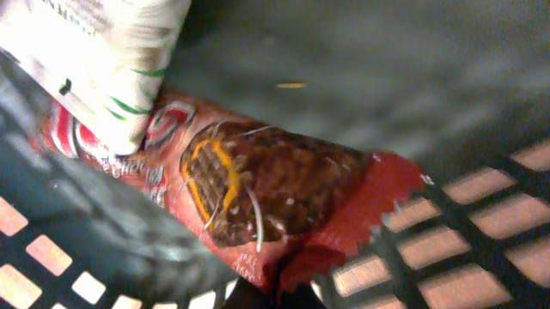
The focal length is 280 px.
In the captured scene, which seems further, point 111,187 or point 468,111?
point 111,187

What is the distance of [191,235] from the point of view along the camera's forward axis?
190mm

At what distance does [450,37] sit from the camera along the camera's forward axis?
136 mm

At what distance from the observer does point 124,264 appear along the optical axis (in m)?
0.20

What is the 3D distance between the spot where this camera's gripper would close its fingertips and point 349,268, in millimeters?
65

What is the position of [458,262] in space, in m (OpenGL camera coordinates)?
(0.077, -0.045, -0.116)

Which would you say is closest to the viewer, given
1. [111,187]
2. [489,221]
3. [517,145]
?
[489,221]

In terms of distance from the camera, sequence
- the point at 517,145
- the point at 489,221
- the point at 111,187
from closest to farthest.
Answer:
the point at 489,221 → the point at 517,145 → the point at 111,187

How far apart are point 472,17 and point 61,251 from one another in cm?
26.4

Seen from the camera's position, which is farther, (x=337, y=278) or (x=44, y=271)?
(x=44, y=271)

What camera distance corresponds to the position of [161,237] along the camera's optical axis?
0.627 ft

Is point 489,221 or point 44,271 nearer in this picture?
point 489,221

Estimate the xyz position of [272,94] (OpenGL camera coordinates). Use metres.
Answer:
(-0.002, 0.033, -0.150)

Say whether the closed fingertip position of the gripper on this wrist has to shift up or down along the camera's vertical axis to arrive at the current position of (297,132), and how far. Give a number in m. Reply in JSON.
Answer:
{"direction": "up", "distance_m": 0.047}

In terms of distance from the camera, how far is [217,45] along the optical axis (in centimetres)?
14.0

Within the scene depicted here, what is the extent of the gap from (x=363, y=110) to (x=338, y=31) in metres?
0.04

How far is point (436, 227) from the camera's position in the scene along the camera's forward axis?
13.3 cm

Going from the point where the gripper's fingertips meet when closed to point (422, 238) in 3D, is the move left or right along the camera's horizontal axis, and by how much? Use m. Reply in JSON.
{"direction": "right", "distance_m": 0.071}

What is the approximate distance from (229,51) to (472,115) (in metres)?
0.14

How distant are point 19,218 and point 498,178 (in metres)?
0.26

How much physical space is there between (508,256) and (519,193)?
3.4cm

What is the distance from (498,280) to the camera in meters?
0.10

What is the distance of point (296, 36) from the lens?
0.451 feet

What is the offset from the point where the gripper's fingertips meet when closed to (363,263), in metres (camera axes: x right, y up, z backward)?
(0.045, -0.021, -0.044)

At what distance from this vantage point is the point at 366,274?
0.441 feet

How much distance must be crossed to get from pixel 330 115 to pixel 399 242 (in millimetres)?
74

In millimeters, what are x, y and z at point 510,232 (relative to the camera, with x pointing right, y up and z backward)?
(97, -32, -114)
